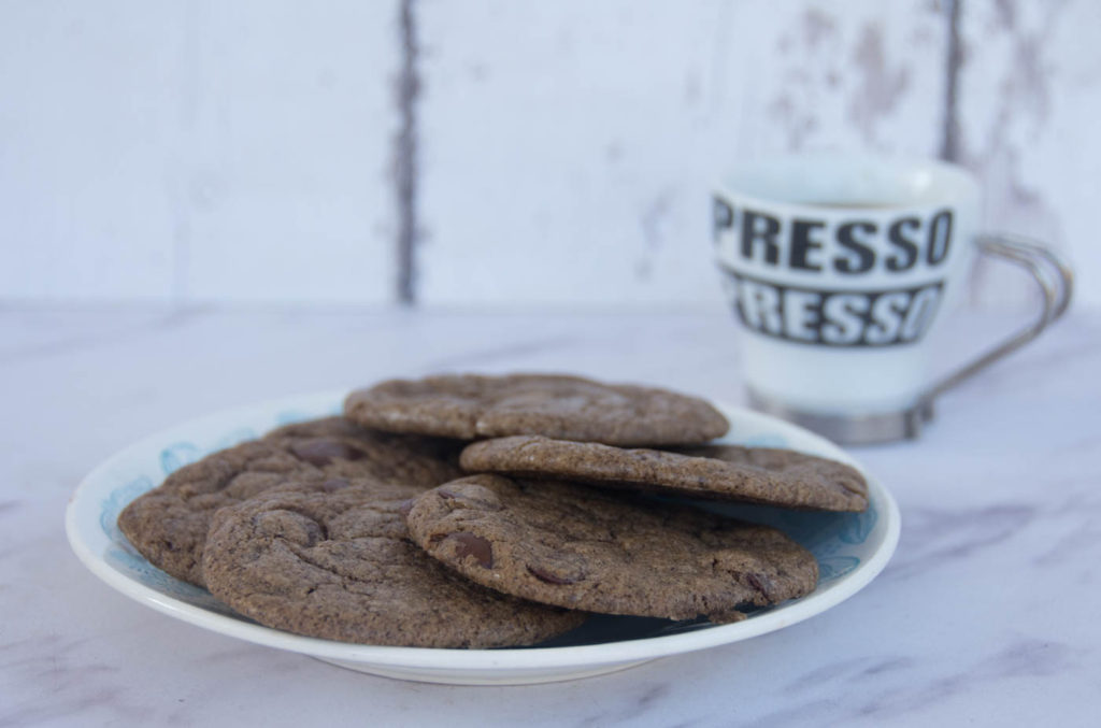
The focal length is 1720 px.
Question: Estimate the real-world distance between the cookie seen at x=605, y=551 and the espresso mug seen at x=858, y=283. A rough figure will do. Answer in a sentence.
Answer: It comes to 15 cm.

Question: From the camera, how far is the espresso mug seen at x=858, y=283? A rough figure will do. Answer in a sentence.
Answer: Its depth is about 45 cm.

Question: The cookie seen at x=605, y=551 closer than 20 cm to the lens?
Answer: No

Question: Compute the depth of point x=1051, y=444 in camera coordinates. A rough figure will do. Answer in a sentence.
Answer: That's 48 cm.

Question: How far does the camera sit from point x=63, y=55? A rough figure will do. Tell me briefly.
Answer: Roughly 58 cm from the viewpoint.

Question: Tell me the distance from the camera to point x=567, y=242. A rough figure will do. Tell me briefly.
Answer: Looks like 62 cm.

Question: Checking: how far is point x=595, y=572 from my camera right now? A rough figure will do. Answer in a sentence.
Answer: The camera is 32 cm from point x=595, y=572.

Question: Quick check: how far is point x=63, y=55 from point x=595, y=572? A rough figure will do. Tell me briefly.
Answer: About 35 cm, straight-line.

